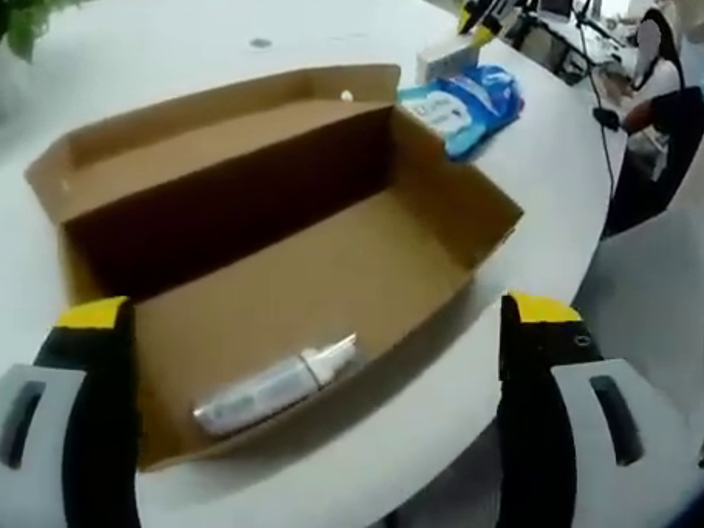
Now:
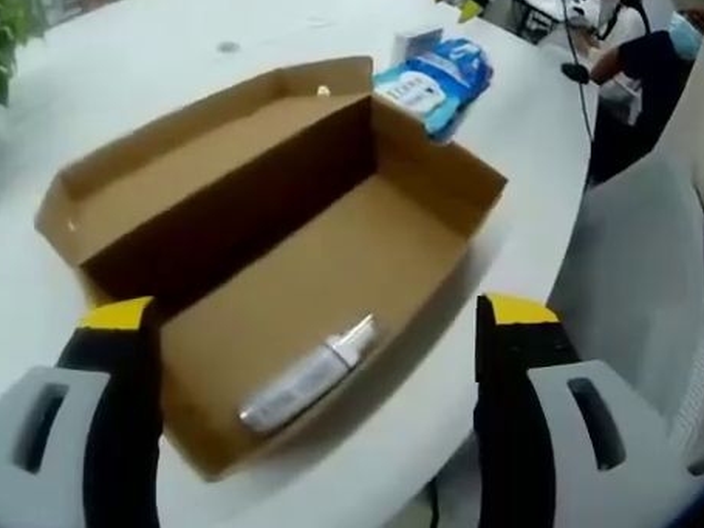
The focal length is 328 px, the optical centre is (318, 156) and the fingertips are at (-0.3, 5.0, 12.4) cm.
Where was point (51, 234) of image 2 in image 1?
[40, 188]
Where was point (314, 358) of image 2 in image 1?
[285, 368]
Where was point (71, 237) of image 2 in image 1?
[61, 196]
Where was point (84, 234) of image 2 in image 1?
[75, 195]
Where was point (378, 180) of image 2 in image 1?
[389, 195]
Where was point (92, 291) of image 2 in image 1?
[70, 253]
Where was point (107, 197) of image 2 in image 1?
[110, 164]
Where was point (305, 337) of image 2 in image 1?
[282, 343]
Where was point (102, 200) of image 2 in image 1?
[104, 167]
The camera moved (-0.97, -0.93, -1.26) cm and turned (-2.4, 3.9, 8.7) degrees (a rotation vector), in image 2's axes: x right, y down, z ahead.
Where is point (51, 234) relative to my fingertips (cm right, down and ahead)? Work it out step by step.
In image 1: (40, 188)
Lens distortion: too large to triangulate
Depth by eye ≈ 15.4 cm
Right of the camera ≈ -17.2 cm
Down from the camera ≈ 5.0 cm
From the fingertips = (right, down, depth) - fingertips = (-17.2, 5.0, 15.4) - (-0.3, 5.0, 12.4) = (-16.9, 0.0, 3.0) cm
Between the fingers? no
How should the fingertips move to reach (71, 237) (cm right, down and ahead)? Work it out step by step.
In image 1: (61, 196)
Lens distortion: noticeable, but triangulation still works here
Without the rotation = (61, 196) rotated by (2.4, -3.9, -8.7) degrees = (34, 226)
Shift in x = 34 - 71 = -37 px
Pixels from centre = 34 - 318 = -284 px
Depth = (focal length × move right - pixels from centre × move ahead) / shift = (328 × (-0.97) - (-284) × (-1.26)) / (-37) = (-318.16 - 357.84) / (-37) = -676 / (-37) = 18.3 cm
Right of the camera ≈ -18.0 cm
Down from the camera ≈ 5.9 cm
From the fingertips = (right, down, depth) - fingertips = (-18.0, 5.9, 18.3) - (-0.3, 5.0, 12.4) = (-17.7, 0.9, 5.9) cm
Between the fingers? no
